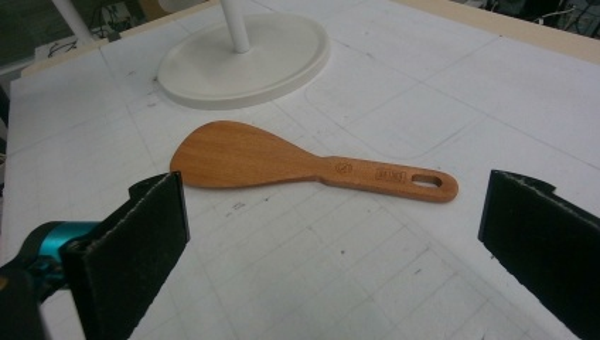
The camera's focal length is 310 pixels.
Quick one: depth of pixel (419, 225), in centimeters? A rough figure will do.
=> 20
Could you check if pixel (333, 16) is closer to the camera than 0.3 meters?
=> No
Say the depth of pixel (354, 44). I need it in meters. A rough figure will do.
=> 0.37
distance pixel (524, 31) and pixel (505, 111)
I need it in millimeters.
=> 167
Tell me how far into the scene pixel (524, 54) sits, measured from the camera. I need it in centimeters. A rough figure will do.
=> 31
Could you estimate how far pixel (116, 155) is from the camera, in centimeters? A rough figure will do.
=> 29
